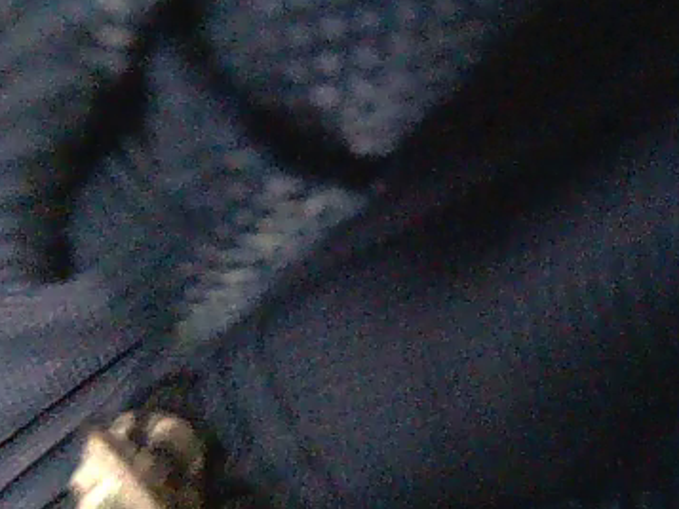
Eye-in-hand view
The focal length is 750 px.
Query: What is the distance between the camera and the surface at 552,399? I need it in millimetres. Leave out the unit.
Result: 75
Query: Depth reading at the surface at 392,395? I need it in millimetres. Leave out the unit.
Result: 82
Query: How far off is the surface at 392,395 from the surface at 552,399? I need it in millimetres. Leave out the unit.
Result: 17
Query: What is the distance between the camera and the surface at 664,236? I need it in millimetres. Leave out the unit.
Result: 70
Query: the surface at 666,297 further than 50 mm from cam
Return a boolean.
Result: True
